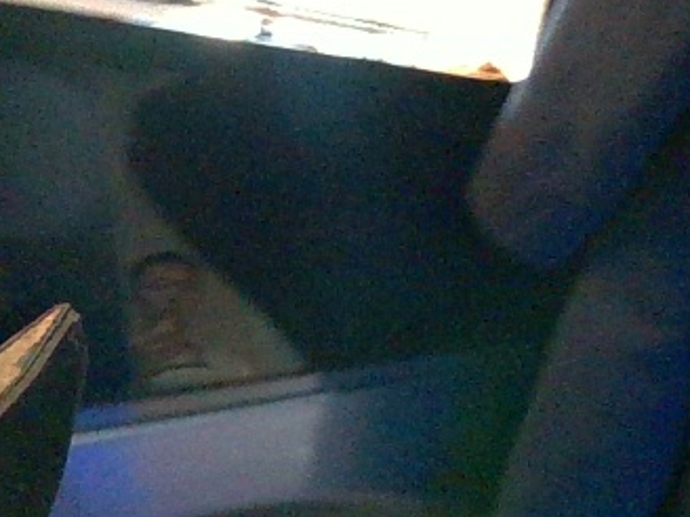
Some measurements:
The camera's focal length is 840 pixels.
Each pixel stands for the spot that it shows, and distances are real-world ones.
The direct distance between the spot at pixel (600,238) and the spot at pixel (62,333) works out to 169mm.
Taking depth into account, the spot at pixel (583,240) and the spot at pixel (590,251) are 6mm apart.
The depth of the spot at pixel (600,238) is 227mm.
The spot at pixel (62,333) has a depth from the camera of 92mm.
